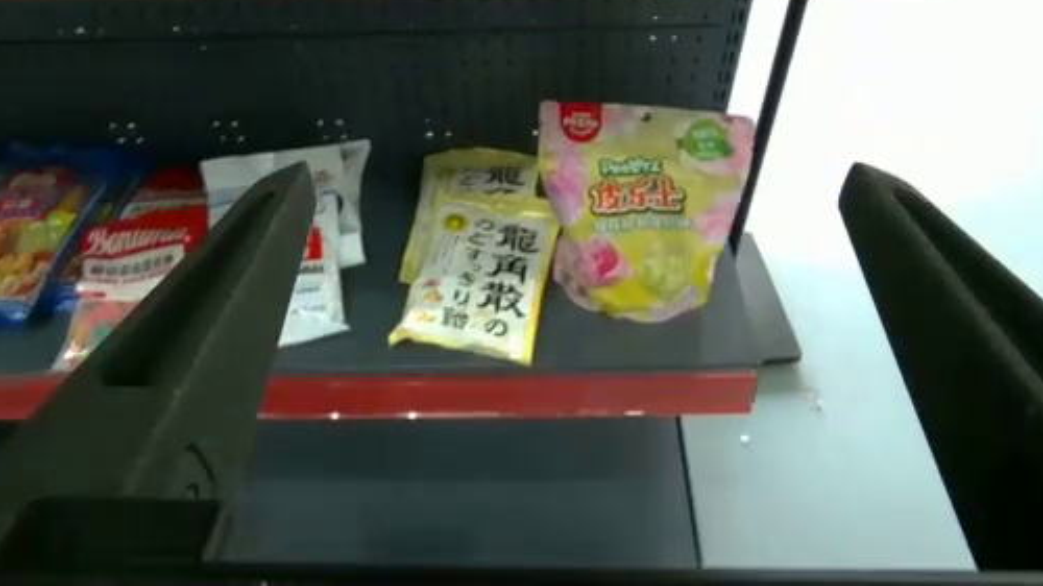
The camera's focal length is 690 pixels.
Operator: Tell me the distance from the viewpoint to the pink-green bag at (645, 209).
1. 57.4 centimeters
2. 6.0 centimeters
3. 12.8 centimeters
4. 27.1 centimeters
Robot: 1
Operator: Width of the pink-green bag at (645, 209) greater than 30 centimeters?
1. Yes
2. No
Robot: 2
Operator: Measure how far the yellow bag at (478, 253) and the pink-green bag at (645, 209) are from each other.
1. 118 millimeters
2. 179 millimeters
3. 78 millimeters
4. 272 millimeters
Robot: 2
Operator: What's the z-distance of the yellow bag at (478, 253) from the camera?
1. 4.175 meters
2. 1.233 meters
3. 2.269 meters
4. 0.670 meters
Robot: 4
